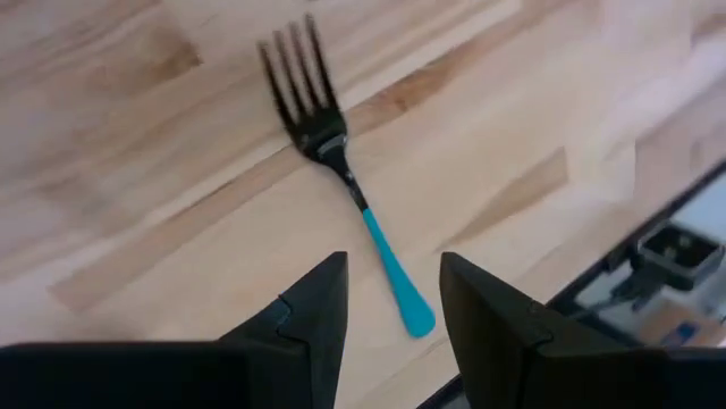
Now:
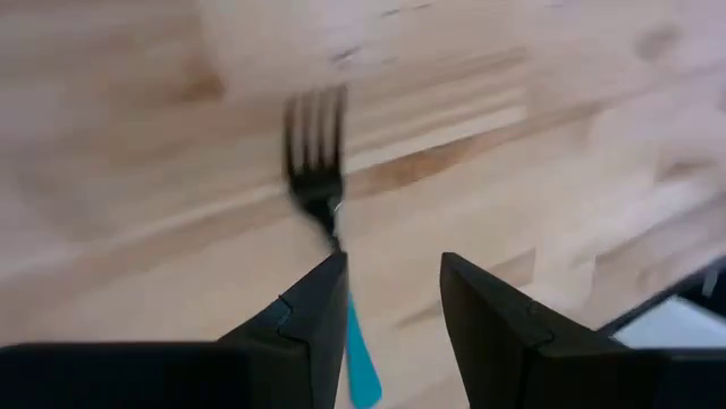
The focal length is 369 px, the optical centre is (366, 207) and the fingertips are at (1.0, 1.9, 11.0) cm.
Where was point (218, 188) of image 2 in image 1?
[223, 153]
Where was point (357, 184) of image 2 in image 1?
[360, 119]
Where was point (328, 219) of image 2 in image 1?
[340, 162]
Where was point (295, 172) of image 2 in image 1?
[294, 121]
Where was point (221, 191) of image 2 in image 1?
[227, 156]
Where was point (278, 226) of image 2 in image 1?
[292, 179]
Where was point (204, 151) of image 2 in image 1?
[198, 121]
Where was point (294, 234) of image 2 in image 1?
[310, 183]
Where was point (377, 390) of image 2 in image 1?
[429, 319]
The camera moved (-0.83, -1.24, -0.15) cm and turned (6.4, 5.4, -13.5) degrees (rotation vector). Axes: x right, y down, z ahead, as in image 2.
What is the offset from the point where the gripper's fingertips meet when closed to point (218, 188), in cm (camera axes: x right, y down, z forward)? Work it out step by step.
Same point in image 1: (223, 153)
Lens distortion: small
Corrected for the turn = (223, 153) rotated by (-6.4, -5.4, 13.5) degrees = (197, 156)
Parallax in y = 156 - 188 = -32 px
Pixels from centre = 156 - 207 = -51 px
Depth = (focal length * move down - pixels from centre * move ahead) / parallax = (369 * (-1.24) - (-51) * (-0.15)) / (-32) = (-457.56 - 7.65) / (-32) = -465.21 / (-32) = 14.5 cm
Right of the camera = (x - centre x) * depth / focal length = (218 - 366) * 14.5 / 369 = -5.8 cm
Down from the camera = (y - centre y) * depth / focal length = (188 - 207) * 14.5 / 369 = -0.7 cm
Offset = (right, down, depth) - fingertips = (-5.8, -0.7, 14.5) - (1.0, 1.9, 11.0) = (-6.8, -2.6, 3.5) cm
Would closing now pinch that exact spot? no
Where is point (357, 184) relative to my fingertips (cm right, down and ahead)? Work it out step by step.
Same point in image 1: (360, 119)
Lens distortion: small
Corrected for the turn = (360, 119) rotated by (-6.4, -5.4, 13.5) degrees = (341, 158)
Parallax in y = 158 - 184 = -26 px
Pixels from centre = 158 - 207 = -49 px
Depth = (focal length * move down - pixels from centre * move ahead) / parallax = (369 * (-1.24) - (-49) * (-0.15)) / (-26) = (-457.56 - 7.35) / (-26) = -464.91 / (-26) = 17.9 cm
Right of the camera = (x - centre x) * depth / focal length = (357 - 366) * 17.9 / 369 = -0.4 cm
Down from the camera = (y - centre y) * depth / focal length = (184 - 207) * 17.9 / 369 = -1.1 cm
Offset = (right, down, depth) - fingertips = (-0.4, -1.1, 17.9) - (1.0, 1.9, 11.0) = (-1.4, -3.0, 6.9) cm
Would closing now pinch that exact spot? no
